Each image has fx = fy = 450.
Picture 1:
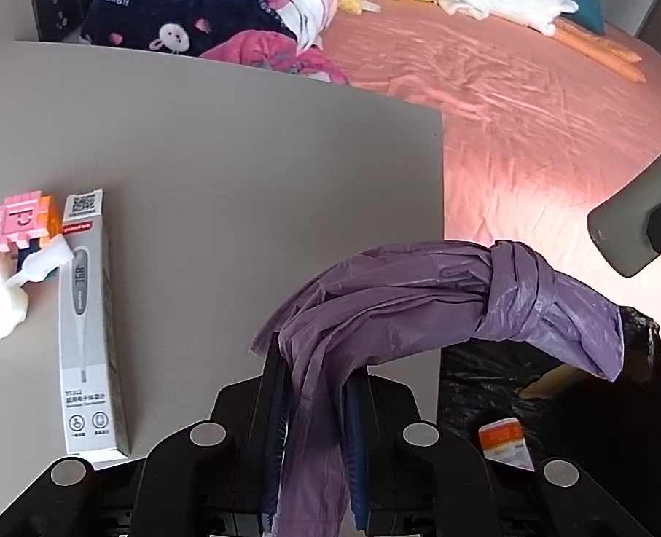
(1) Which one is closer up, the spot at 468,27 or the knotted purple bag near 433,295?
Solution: The knotted purple bag near 433,295
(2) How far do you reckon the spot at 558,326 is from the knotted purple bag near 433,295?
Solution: About 40 mm
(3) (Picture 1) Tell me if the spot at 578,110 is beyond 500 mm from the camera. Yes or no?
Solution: Yes
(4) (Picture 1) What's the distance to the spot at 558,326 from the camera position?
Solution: About 117 mm
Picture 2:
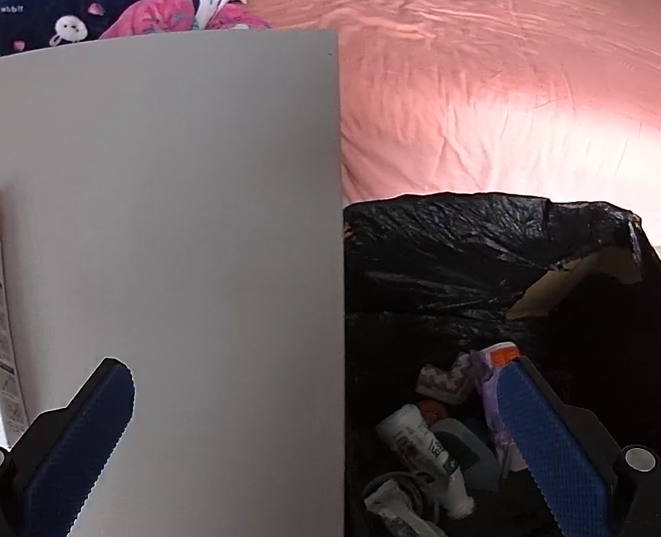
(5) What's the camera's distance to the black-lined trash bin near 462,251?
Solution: About 405 mm
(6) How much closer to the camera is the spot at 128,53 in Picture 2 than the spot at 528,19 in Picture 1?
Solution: 959 mm
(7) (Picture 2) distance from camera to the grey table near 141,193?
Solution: About 259 mm
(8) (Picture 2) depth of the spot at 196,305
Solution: About 226 mm
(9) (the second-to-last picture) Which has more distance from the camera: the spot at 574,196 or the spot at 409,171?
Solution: The spot at 574,196
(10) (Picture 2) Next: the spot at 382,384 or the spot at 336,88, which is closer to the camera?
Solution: The spot at 336,88
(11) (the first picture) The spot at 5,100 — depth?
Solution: About 322 mm
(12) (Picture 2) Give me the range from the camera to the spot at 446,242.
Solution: About 393 mm
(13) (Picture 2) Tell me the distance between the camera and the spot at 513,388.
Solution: About 102 mm
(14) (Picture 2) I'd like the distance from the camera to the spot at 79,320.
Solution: About 217 mm
